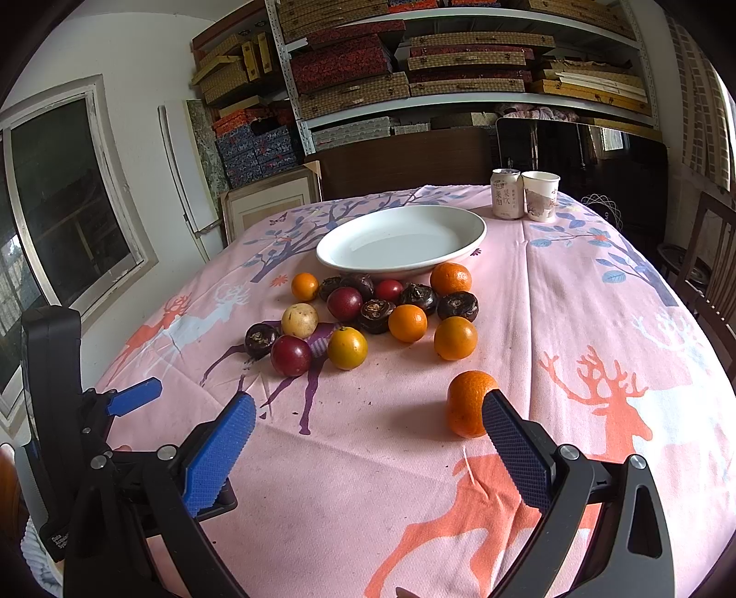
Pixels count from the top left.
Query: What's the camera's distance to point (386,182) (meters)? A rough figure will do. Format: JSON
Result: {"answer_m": 1.24}
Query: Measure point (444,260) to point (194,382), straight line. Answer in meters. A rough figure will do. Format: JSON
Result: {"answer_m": 0.33}
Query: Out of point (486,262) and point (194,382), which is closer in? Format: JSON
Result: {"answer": "point (194,382)"}
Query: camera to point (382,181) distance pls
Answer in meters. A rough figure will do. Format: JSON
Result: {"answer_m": 1.24}
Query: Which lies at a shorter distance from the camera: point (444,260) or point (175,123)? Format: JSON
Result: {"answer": "point (444,260)"}
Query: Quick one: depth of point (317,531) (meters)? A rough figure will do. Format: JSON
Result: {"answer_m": 0.14}
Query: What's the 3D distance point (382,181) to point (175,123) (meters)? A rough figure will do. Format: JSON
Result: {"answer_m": 1.22}
